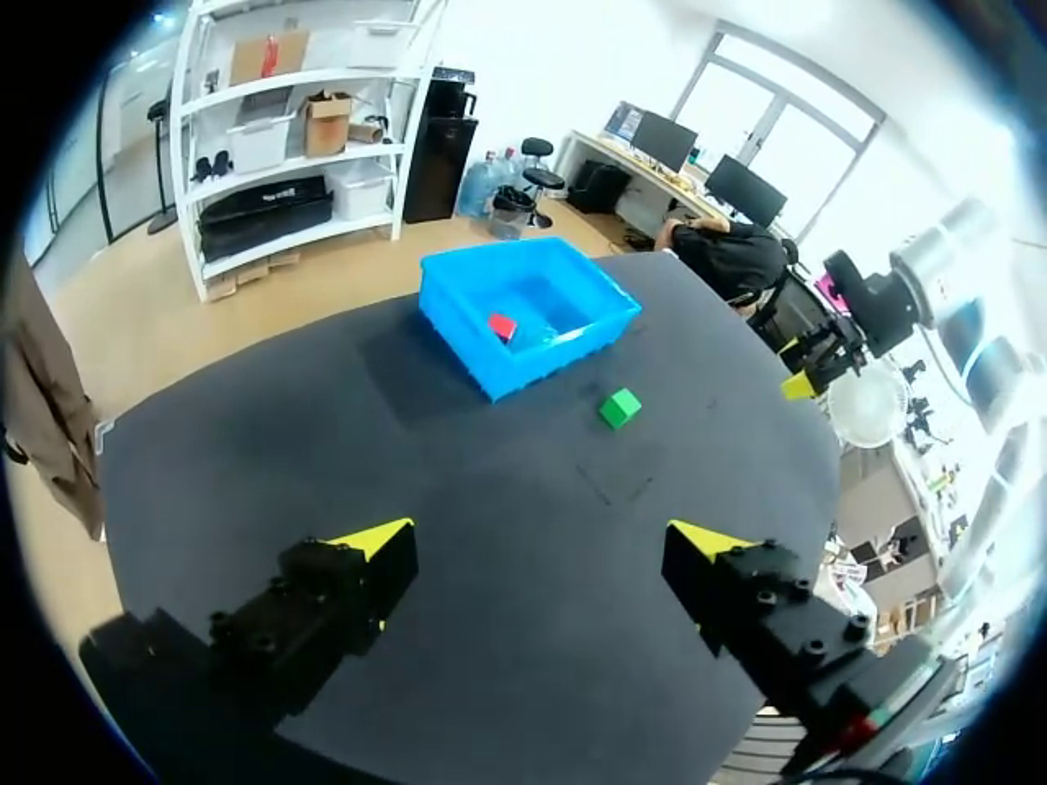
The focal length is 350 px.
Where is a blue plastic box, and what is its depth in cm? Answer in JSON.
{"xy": [565, 303], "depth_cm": 48.1}
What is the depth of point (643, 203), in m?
2.60
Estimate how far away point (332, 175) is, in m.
1.21
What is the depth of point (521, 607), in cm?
23.6
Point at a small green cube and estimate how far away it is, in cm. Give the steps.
Location: (619, 408)
Endpoints: (606, 421), (634, 394)
Apparent size = sqrt((634 - 606)**2 + (421 - 394)**2) = 39 px
Actual size ~ 4.4 cm
Distance from the camera = focal length * actual size / apparent size = 350 * 4.4 / 39 = 39.5 cm
